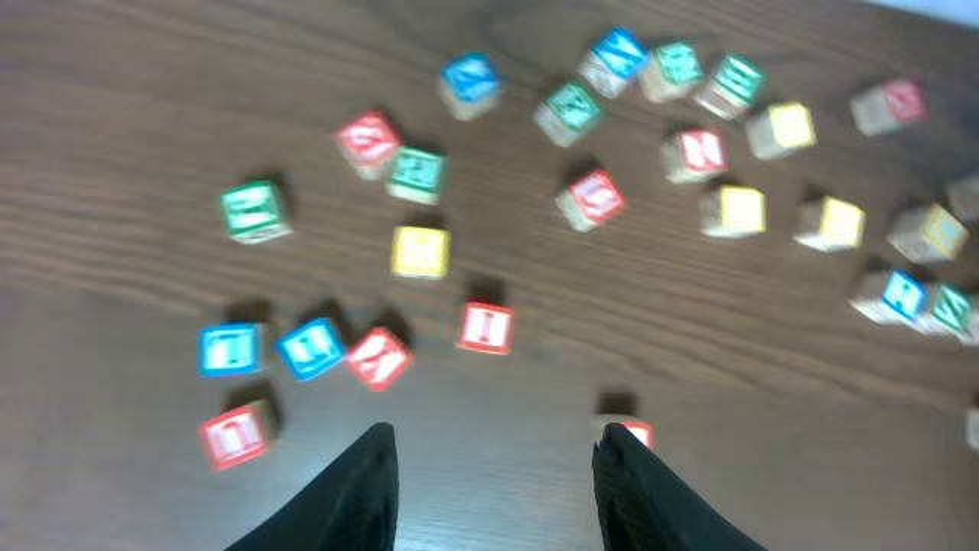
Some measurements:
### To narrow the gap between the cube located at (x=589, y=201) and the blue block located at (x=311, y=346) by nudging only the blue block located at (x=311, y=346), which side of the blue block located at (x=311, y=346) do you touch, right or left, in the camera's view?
left

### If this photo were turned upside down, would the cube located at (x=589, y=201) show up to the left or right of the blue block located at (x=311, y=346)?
left

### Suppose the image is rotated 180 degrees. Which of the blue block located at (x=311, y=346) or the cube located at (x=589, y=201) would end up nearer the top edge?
the blue block

